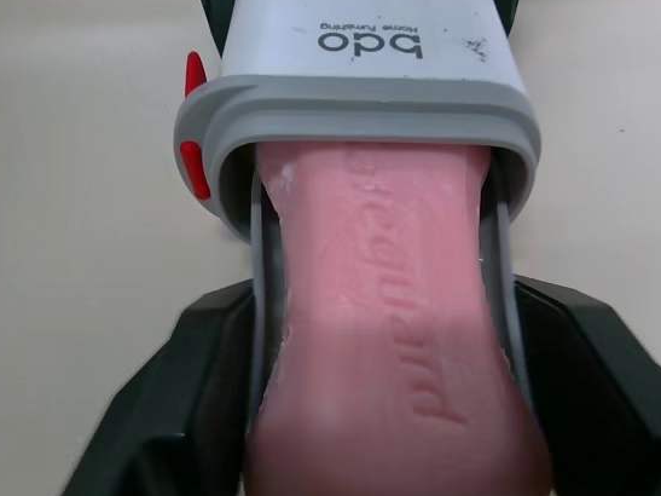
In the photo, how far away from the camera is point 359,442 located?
0.213 feet

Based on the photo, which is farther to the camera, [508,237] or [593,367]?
[508,237]

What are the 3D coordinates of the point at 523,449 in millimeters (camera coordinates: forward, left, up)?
(68, -28, -29)

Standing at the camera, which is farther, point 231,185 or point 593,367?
point 231,185

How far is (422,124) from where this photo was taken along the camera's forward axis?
0.271ft

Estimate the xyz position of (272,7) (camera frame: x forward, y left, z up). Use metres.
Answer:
(0.099, 0.012, 0.050)

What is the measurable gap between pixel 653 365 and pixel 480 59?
0.060m

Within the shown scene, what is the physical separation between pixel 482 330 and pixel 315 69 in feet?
0.177

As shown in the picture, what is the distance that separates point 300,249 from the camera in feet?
0.262

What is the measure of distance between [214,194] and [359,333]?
0.146 feet

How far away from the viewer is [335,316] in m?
0.072

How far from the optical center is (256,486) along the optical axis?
2.82 inches

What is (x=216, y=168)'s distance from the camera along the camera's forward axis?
0.297 feet

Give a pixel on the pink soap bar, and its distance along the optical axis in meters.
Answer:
(392, 333), 0.071 meters

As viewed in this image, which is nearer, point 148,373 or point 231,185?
point 148,373

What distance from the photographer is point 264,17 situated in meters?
0.098

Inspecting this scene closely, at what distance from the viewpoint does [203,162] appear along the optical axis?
9.4 cm
